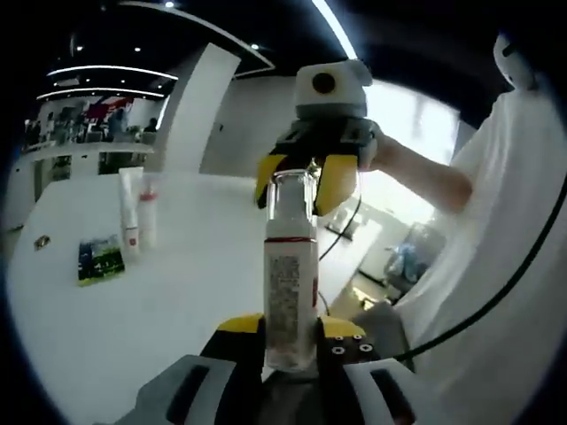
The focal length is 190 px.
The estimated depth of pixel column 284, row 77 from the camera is 7.6 ft.
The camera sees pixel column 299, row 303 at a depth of 0.3 ft.
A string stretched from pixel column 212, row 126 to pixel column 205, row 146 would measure 1.1 ft.
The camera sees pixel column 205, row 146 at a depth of 8.0 ft.
